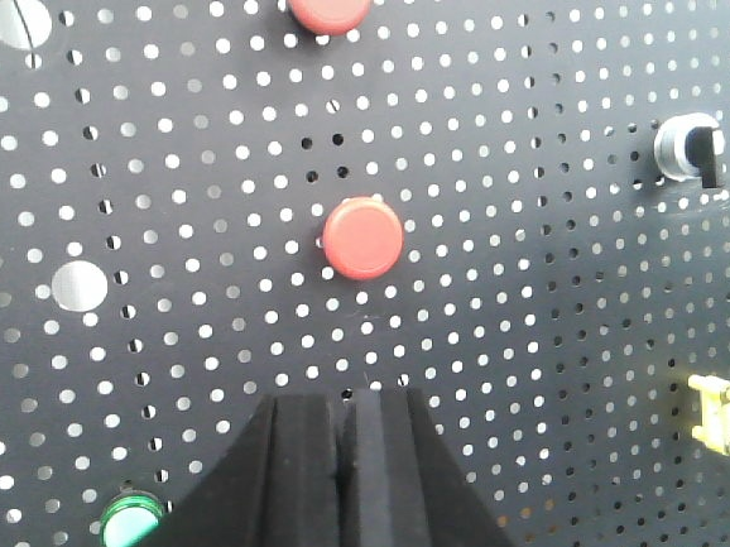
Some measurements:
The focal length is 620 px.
Input: What would the coordinates of the yellow switch be in the camera's reference frame (x forward, y left, z up), in m?
Output: [0.354, -0.217, -0.077]
Input: What are the camera-frame x, y, z coordinates of the rotary knob, in m? The axes are x forward, y left, z up.
Output: [0.342, -0.190, 0.071]
